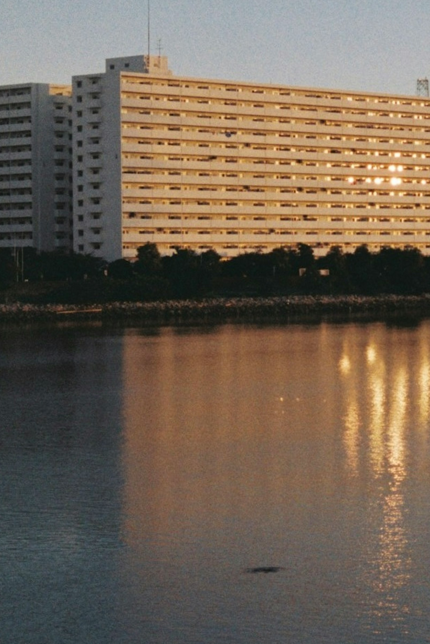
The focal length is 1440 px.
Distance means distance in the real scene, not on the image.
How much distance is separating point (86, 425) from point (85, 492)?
12431 millimetres

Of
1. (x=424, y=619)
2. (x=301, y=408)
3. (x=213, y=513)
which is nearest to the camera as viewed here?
(x=424, y=619)

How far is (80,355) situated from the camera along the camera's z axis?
243ft

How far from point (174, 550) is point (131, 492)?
22.0 ft

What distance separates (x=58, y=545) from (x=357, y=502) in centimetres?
655

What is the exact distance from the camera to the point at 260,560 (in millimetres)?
21833

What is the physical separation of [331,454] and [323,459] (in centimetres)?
92

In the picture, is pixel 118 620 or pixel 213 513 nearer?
pixel 118 620

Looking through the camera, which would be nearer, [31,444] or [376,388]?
[31,444]

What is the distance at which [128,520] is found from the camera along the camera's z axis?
26136 mm

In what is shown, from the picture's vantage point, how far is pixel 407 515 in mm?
25857

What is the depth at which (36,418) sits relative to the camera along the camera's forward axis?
146ft

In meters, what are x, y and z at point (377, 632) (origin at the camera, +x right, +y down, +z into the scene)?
(1.90, 3.63, 16.74)

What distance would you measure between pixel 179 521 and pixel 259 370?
124 feet

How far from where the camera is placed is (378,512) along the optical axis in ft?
86.3

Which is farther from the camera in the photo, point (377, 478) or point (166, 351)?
point (166, 351)

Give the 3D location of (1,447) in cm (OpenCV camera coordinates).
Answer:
(-544, 323, 3739)

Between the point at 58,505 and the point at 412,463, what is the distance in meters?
9.08

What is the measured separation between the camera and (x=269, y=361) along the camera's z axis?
2719 inches

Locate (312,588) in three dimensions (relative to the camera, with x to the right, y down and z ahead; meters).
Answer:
(1.33, 3.64, 19.60)

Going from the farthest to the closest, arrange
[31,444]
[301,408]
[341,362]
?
[341,362] > [301,408] > [31,444]

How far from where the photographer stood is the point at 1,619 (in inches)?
725

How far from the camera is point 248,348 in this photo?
79730 millimetres
